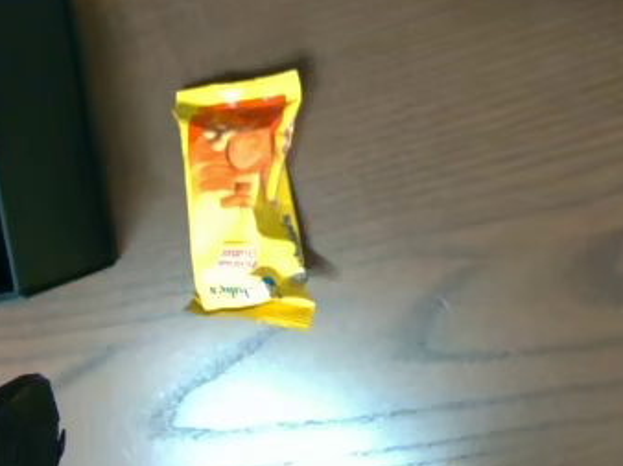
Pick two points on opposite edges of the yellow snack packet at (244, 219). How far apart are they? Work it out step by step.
Physical size ≈ 11.2 cm
Opposite edges: (236, 83), (250, 316)
Size in pixels = √((250 − 236)² + (316 − 83)²) = 233 px
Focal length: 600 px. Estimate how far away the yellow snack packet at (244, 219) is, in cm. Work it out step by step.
Distance from the camera = focal length × physical size / size in pixels = 600 × 11.2 / 233 = 28.8 cm
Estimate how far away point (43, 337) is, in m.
0.320
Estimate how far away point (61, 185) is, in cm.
27.4
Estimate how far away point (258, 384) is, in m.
0.310
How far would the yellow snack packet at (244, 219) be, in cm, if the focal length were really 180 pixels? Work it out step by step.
Distance from the camera = focal length × physical size / size in pixels = 180 × 11.2 / 233 = 8.7 cm
